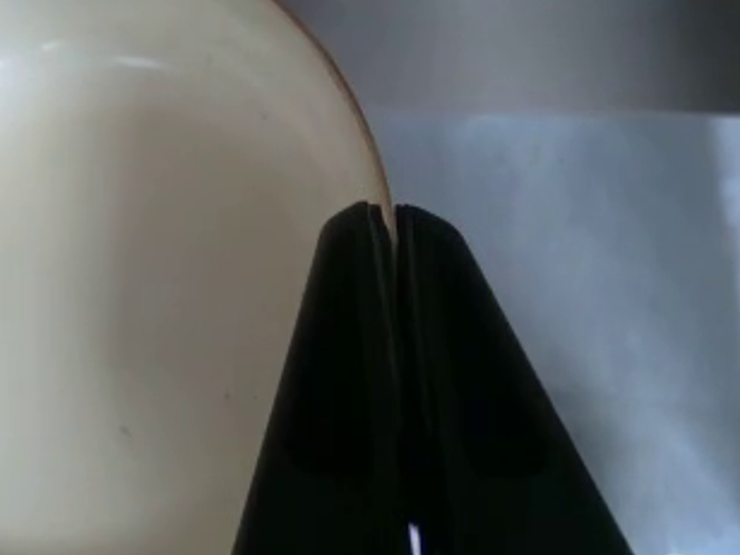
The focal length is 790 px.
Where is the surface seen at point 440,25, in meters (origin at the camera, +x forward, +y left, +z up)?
(0.645, -0.057, 0.208)

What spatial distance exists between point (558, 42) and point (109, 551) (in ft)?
1.836

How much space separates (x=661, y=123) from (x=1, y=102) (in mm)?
654

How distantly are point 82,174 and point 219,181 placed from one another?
0.114ft

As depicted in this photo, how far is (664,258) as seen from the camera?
2.398 feet

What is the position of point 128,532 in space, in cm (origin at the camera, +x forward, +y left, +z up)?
(16.7, 5.2, -5.4)

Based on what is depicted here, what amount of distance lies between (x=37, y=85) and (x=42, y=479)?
3.54 inches

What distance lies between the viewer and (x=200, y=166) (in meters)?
0.170

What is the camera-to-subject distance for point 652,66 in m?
0.611

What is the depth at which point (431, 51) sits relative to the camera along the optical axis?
64.9cm

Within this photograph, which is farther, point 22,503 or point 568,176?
point 568,176

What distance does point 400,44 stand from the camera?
0.654 metres

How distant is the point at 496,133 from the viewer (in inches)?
30.05

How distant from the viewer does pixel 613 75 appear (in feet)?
2.030

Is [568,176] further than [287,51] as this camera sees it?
Yes

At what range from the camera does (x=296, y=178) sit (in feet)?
0.527

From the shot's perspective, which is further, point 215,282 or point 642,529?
point 642,529

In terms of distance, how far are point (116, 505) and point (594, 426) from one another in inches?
25.47

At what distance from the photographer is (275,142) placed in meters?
0.163

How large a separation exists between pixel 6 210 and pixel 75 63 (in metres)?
0.038

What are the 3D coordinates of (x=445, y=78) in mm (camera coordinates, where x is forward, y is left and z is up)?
(649, -61, 165)
